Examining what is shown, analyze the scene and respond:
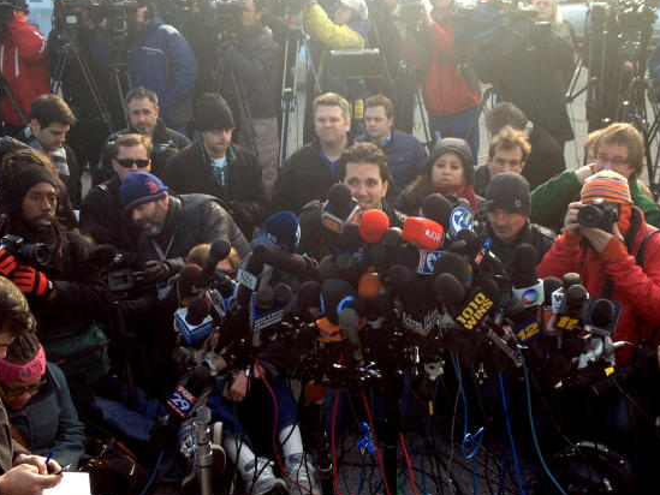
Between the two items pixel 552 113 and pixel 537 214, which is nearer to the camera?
pixel 537 214

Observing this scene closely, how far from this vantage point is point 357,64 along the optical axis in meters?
7.67

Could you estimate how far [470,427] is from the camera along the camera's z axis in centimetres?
454

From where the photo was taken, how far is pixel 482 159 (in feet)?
33.4

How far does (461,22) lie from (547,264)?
3740 mm

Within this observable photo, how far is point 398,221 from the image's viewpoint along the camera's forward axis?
4073 millimetres

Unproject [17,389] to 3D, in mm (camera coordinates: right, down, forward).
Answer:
(-1178, 541, 3696)

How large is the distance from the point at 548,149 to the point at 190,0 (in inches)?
172

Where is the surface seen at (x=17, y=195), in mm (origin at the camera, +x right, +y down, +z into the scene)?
(-1437, -238, 4553)

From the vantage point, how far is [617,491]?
3.43m

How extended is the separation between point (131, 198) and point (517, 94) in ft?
11.7

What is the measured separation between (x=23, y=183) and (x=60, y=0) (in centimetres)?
355

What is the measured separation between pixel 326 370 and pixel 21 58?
5.92 m

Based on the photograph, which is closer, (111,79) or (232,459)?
(232,459)

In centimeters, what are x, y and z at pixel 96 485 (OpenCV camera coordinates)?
(-96, 99, 400)

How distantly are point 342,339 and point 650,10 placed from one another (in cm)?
597

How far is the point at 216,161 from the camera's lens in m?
6.05

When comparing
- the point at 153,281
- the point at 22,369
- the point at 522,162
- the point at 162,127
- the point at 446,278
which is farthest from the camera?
the point at 162,127

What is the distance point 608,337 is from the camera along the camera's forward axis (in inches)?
116

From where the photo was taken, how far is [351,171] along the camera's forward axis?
14.4ft

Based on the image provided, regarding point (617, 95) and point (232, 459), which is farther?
point (617, 95)

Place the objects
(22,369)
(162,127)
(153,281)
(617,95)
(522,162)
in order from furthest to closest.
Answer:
(617,95), (162,127), (522,162), (153,281), (22,369)

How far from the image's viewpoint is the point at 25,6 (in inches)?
349
